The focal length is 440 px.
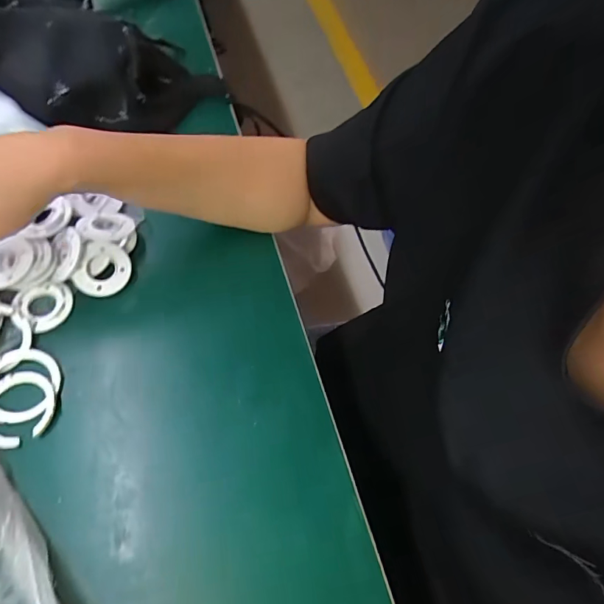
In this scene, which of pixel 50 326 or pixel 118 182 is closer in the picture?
pixel 118 182

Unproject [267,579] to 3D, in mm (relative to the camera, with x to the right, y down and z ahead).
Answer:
(-23, 184, 290)

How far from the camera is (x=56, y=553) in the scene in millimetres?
272

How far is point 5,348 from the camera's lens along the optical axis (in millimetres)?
336

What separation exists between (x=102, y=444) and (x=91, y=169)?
7.28 inches

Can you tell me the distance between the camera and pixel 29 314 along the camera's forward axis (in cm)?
33.8

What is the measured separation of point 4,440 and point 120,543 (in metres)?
0.11

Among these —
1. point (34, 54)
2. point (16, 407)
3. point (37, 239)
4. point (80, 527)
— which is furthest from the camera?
point (34, 54)

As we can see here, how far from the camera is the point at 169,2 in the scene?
59.0 centimetres

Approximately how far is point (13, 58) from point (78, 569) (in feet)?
1.61

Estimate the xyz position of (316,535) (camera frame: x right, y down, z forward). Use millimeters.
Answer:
(10, 165, 309)

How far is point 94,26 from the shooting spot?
0.43 m

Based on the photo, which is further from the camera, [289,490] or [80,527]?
[289,490]

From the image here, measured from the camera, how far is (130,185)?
11.73 inches

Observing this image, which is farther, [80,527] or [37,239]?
[37,239]

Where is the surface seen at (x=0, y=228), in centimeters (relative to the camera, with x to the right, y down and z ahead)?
(-18.7, -4.5, 27.0)

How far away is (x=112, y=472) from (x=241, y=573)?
0.360 ft

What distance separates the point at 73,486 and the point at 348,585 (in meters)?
0.20

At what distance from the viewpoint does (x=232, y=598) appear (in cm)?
28.0

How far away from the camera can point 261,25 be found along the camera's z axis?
74.1cm

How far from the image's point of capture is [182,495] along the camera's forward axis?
0.994 ft

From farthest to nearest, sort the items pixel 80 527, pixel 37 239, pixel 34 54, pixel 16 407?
pixel 34 54 > pixel 37 239 > pixel 16 407 > pixel 80 527

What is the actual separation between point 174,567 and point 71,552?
64 millimetres
